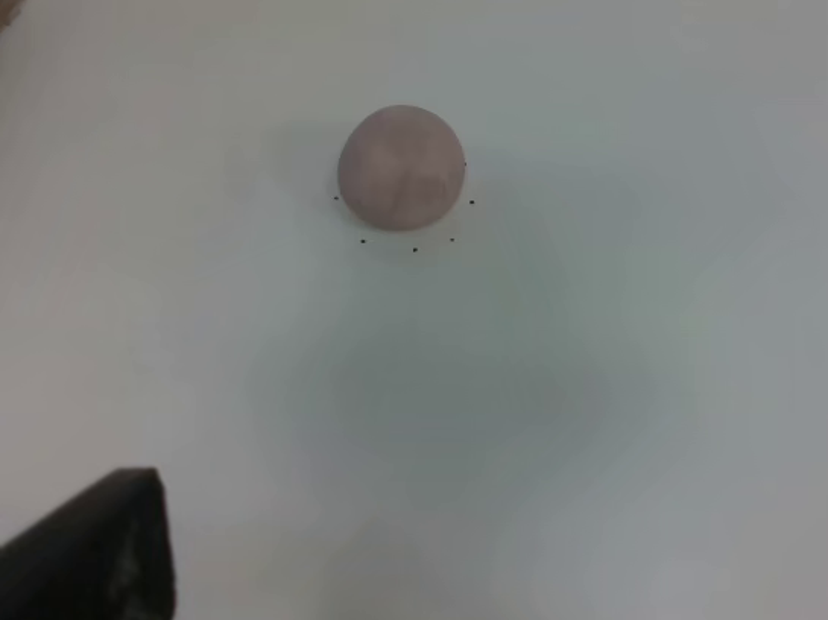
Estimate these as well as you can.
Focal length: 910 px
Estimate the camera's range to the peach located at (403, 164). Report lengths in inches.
17.8

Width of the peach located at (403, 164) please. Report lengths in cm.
6.6

